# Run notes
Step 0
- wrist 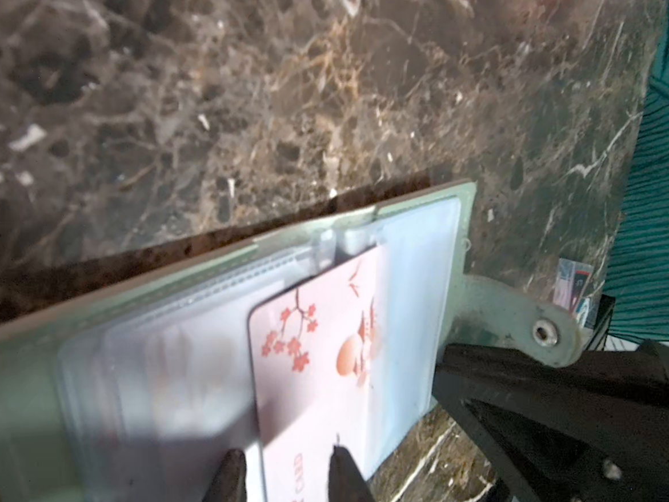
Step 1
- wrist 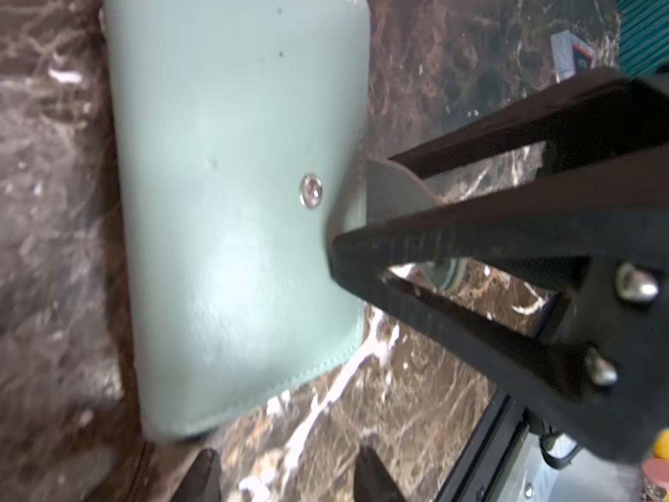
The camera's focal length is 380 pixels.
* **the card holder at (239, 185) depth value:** 8.9 cm.
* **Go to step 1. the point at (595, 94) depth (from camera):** 11.6 cm.
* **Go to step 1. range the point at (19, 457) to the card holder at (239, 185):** 7.4 cm.
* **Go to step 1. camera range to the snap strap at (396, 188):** 12.9 cm.
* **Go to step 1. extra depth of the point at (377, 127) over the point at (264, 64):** 6.8 cm.
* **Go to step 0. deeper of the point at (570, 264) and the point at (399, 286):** The point at (570, 264).
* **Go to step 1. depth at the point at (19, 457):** 7.5 cm.
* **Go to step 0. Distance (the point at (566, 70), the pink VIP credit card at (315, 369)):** 22.1 cm.
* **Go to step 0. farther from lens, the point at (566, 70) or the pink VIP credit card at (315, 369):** The point at (566, 70).
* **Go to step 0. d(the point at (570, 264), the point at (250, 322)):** 29.7 cm.
